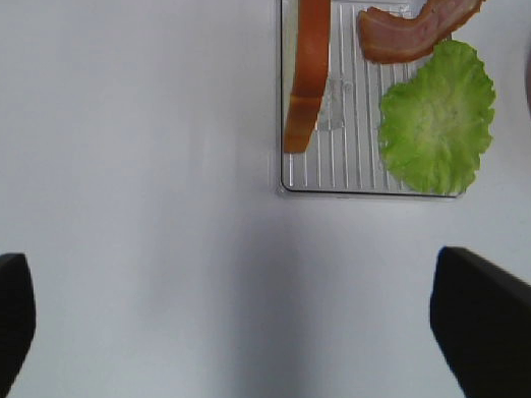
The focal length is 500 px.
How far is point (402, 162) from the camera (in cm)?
40.2
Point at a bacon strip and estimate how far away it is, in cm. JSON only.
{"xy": [390, 38], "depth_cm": 43.2}
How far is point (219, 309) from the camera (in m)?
0.372
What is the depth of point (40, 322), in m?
0.362
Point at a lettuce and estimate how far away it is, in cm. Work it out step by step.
Position in the image: (436, 115)
Endpoints: (431, 192), (441, 42)
Size in the image = sqrt((441 - 431)**2 + (192 - 42)**2) = 150 px
True size ~ 11.5 cm
Distance from the camera = focal length * true size / size in the image = 500 * 11.5 / 150 = 38.3 cm
